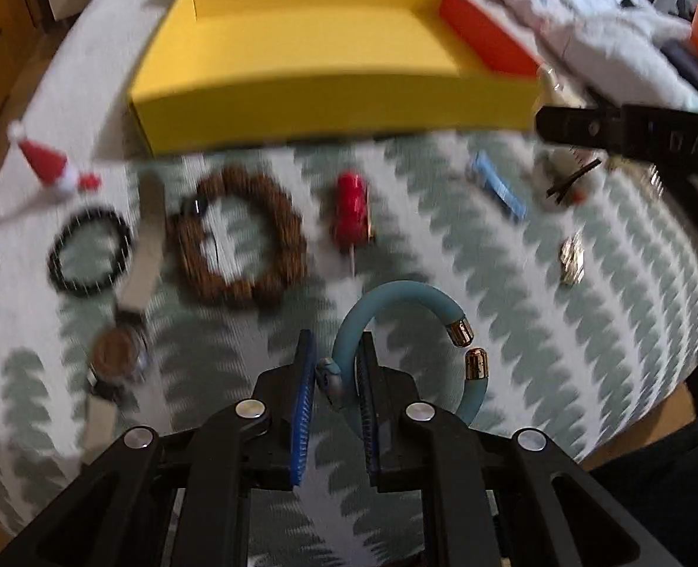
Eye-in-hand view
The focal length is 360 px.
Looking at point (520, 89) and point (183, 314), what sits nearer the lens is point (183, 314).
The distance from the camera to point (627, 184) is 290 millimeters.
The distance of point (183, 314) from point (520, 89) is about 279 millimeters.
